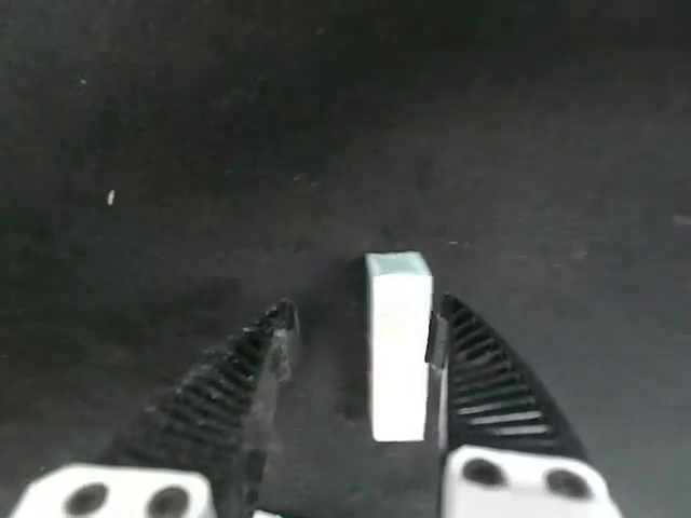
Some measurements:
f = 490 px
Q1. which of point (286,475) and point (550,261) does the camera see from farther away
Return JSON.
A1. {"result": "point (286,475)"}

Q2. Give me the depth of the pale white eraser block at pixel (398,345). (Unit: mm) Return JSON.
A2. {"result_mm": 145}

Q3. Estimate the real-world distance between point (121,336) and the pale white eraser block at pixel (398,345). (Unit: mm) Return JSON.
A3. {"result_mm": 88}

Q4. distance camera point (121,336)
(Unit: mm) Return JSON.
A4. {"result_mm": 157}

